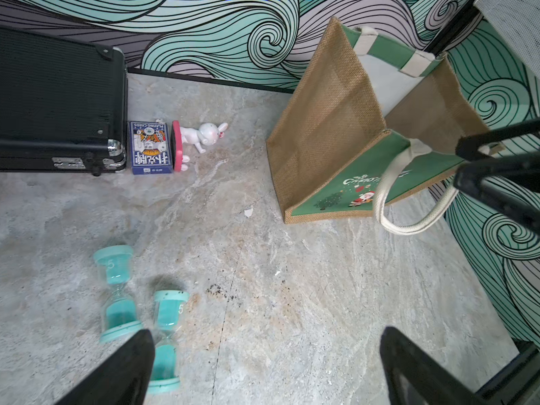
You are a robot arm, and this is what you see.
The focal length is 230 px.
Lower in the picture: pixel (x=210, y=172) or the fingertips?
The fingertips are lower in the picture.
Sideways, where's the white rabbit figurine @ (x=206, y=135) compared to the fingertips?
It's 10.7 cm to the left.
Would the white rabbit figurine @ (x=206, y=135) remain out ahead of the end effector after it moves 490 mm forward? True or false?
False.
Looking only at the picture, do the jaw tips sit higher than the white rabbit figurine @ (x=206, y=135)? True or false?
False.
